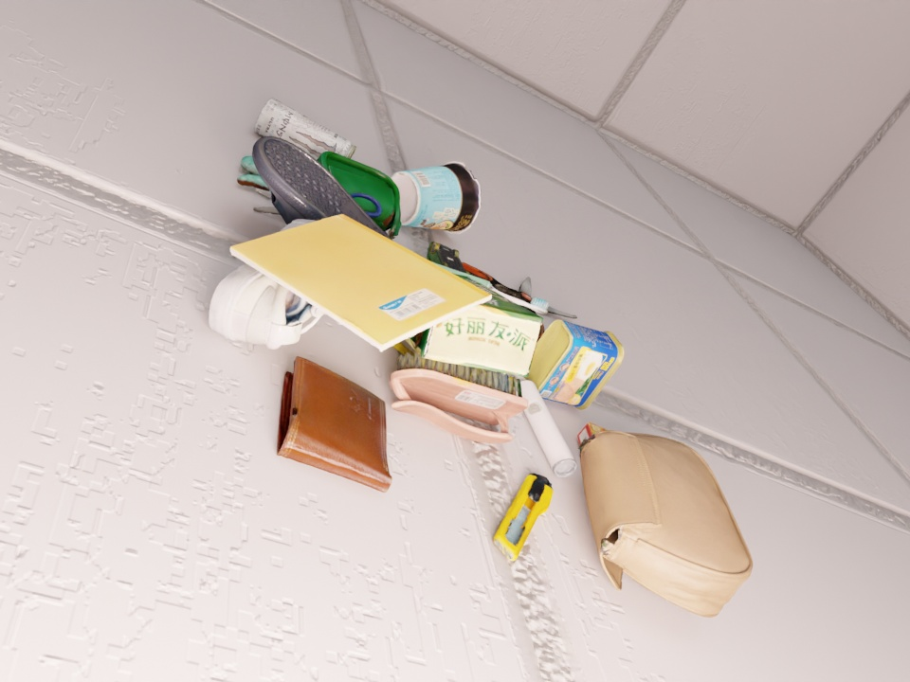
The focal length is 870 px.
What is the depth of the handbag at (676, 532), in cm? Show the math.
Edge pixels: (618, 430), (701, 616)
Real size ~ 19.9 cm
Apparent size = sqrt((701 - 618)**2 + (616 - 430)**2) = 204 px
Depth = focal length * real size / apparent size = 870 * 19.9 / 204 = 84.9 cm
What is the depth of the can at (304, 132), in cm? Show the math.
Edge pixels: (259, 113), (350, 158)
Real size ~ 15.1 cm
Apparent size = sqrt((350 - 259)**2 + (158 - 113)**2) = 102 px
Depth = focal length * real size / apparent size = 870 * 15.1 / 102 = 128.8 cm
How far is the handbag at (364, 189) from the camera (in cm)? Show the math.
Edge pixels: (322, 152), (398, 234)
Real size ~ 15.2 cm
Apparent size = sqrt((398 - 322)**2 + (234 - 152)**2) = 112 px
Depth = focal length * real size / apparent size = 870 * 15.2 / 112 = 118.1 cm
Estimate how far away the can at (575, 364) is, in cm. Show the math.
Edge pixels: (536, 345), (617, 369)
Real size ~ 10.3 cm
Apparent size = sqrt((617 - 536)**2 + (369 - 345)**2) = 84 px
Depth = focal length * real size / apparent size = 870 * 10.3 / 84 = 106.7 cm
